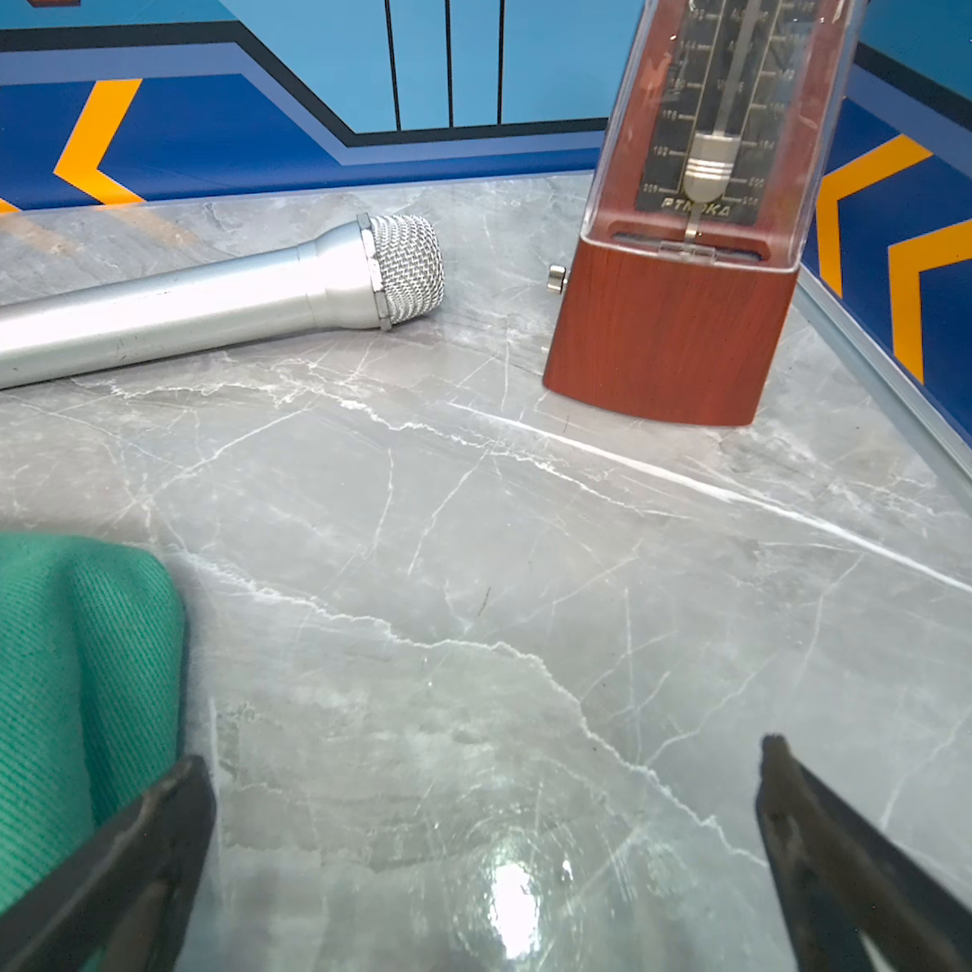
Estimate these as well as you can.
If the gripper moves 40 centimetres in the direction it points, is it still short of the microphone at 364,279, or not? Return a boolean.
false

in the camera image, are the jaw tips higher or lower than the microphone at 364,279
In the camera image, the jaw tips appear lower than the microphone at 364,279.

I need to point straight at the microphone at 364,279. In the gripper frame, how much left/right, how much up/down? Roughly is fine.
Move the gripper 6 centimetres to the left and 5 centimetres up.

